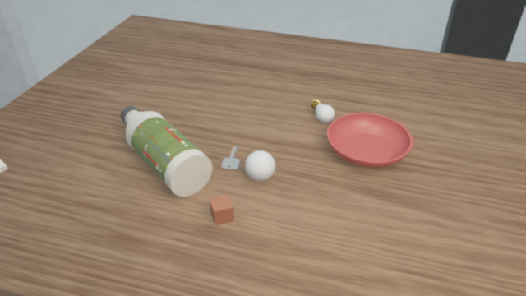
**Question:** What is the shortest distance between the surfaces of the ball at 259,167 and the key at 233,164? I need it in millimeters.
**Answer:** 21

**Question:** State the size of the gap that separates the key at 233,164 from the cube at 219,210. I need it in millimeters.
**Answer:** 77

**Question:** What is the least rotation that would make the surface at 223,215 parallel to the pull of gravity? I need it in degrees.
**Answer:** 0

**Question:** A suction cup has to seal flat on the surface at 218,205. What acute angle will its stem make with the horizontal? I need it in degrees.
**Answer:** 89

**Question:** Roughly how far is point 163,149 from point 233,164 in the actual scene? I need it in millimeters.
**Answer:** 113

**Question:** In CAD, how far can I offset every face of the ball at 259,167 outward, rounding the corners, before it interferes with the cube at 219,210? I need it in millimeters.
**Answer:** 53

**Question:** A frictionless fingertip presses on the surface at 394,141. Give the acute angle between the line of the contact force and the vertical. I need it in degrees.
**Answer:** 33

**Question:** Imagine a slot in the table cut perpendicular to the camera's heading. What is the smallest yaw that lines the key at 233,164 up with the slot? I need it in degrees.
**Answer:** 83

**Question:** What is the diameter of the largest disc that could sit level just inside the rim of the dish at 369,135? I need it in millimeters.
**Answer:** 121

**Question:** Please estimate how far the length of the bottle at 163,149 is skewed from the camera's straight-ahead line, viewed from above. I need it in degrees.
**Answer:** 38

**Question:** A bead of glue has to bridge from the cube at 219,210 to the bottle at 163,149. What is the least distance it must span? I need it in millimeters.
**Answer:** 44

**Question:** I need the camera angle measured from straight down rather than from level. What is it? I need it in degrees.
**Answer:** 52

